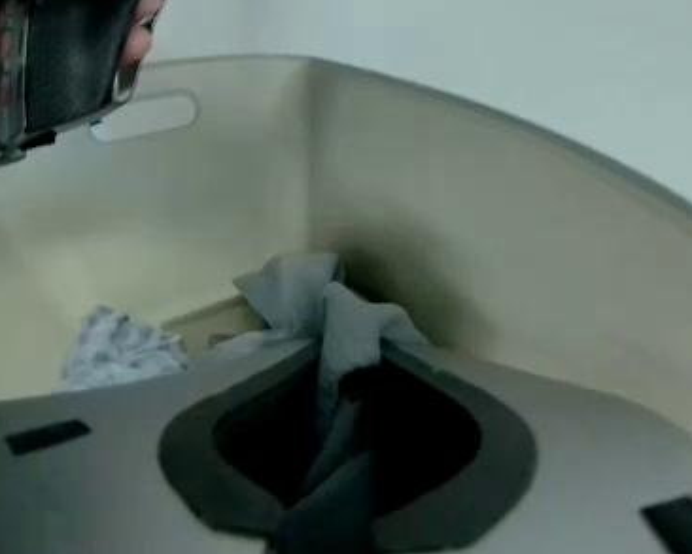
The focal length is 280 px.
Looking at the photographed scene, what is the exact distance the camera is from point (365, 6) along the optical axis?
0.25 m

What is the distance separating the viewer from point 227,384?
3.23 inches

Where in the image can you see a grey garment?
(318, 294)

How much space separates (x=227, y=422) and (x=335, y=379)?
0.04 m

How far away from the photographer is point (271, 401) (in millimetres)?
81

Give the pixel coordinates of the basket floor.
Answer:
(31, 273)

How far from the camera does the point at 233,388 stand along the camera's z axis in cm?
8.1

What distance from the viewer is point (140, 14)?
6.7cm

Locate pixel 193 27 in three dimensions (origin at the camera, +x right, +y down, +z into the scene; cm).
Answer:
(-19.0, -28.5, 23.3)

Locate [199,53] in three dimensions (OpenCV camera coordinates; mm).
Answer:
(-188, -264, 260)

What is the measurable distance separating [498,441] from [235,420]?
0.201 feet

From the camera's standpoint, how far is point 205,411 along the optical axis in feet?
0.23

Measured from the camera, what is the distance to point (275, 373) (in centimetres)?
9.0

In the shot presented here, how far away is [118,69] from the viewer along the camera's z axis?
78 mm

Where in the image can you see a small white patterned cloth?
[121, 345]
